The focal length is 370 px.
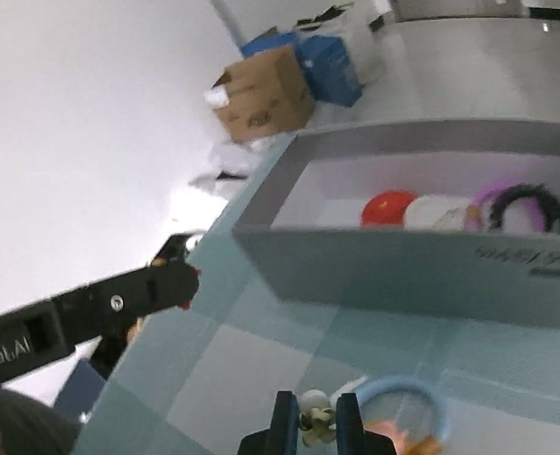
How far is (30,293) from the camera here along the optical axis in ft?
2.604

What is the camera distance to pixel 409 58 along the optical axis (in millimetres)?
1567

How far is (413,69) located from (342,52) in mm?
382

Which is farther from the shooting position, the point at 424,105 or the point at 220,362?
the point at 424,105

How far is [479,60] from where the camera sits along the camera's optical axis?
4.352ft

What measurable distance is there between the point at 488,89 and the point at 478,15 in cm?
120.4

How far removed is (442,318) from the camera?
0.173m

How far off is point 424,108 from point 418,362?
3.915 ft

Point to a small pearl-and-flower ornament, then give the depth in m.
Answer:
(317, 423), 0.110 m

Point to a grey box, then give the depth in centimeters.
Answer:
[404, 271], 16.1 centimeters

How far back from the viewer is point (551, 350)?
13.2 centimetres

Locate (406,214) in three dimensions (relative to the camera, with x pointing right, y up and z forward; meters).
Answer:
(0.080, 0.010, 0.226)

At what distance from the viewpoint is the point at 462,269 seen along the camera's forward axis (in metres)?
0.143

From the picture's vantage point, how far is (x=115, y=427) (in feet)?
0.701

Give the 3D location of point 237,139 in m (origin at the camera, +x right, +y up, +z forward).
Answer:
(-0.143, 0.293, 1.193)

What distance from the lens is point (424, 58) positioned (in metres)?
1.517

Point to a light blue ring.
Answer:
(404, 414)

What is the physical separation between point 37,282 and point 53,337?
93.5 centimetres

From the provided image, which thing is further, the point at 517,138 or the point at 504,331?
the point at 517,138

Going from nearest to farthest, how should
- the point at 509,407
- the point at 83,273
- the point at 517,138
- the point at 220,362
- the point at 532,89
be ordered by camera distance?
the point at 509,407
the point at 517,138
the point at 220,362
the point at 83,273
the point at 532,89
